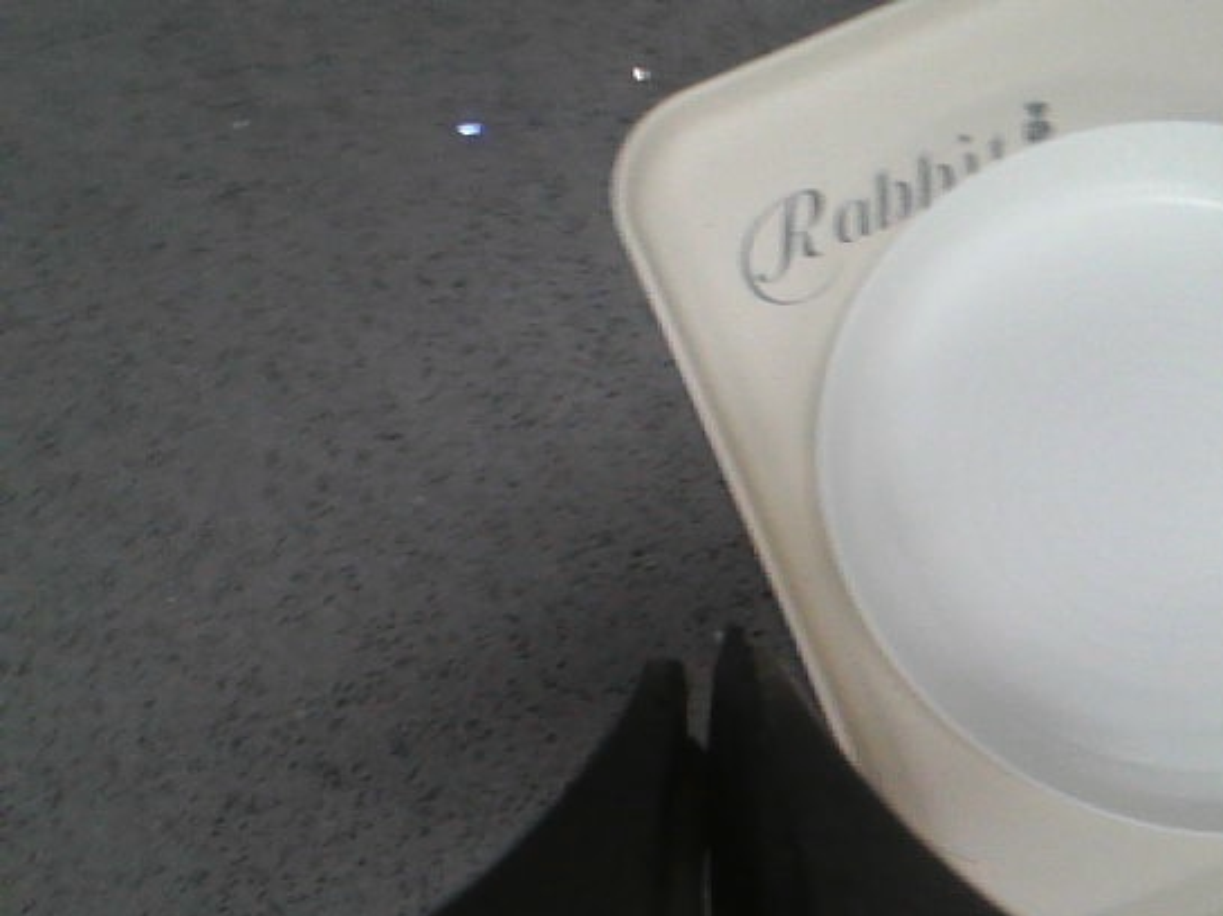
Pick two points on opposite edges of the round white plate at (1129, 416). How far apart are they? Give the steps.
Actual span ≈ 18.1 cm
Edges: (1126, 126), (1126, 816)
Span in pixels = 816 - 126 = 690 px
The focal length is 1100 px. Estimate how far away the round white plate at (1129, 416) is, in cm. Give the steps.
Distance = focal length × actual span / span in pixels = 1100 × 18.1 / 690 = 28.9 cm
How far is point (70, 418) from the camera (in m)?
0.337
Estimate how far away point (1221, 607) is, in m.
0.286
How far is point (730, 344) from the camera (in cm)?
32.0
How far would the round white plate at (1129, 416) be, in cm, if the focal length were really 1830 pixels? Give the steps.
Distance = focal length × actual span / span in pixels = 1830 × 18.1 / 690 = 48.0 cm
